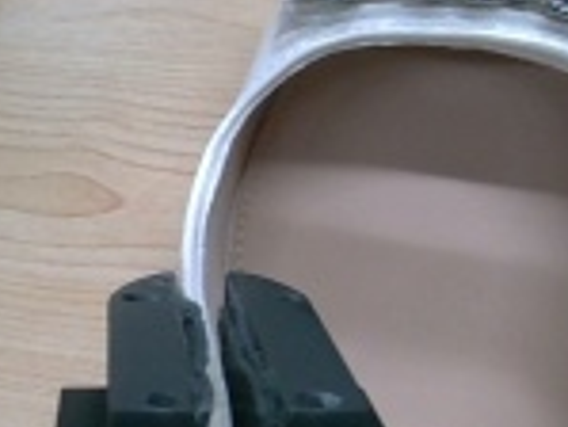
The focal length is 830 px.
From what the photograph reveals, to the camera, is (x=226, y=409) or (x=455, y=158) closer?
(x=226, y=409)

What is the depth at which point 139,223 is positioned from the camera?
0.17 m

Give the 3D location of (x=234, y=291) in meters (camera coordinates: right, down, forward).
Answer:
(-0.007, 0.010, 0.110)

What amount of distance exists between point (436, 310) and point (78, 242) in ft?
0.24

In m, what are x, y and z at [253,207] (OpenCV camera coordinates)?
(-0.007, -0.001, 0.164)

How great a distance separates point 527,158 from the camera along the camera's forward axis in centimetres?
14.7

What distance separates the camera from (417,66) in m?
0.15

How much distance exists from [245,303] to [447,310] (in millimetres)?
54

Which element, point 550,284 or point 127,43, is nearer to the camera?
point 550,284

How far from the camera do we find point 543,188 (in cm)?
14.7

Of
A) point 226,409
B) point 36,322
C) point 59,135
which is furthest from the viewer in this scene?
point 59,135

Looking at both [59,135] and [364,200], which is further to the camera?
[59,135]

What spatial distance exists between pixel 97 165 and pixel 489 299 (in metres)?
0.09

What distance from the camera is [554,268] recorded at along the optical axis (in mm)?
143

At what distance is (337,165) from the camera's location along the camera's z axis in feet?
0.53

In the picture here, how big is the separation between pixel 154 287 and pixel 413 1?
0.05 meters

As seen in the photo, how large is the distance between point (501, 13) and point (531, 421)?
0.06 meters

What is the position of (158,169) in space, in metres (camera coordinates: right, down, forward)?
(-0.028, -0.009, 0.180)

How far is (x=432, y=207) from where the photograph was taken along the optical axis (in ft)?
0.51

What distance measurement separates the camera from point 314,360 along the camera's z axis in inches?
3.49

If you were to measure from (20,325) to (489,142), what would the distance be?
0.316 feet

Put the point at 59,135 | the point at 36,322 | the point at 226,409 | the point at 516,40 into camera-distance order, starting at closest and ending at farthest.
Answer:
the point at 226,409, the point at 516,40, the point at 36,322, the point at 59,135

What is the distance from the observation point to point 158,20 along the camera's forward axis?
0.20 m
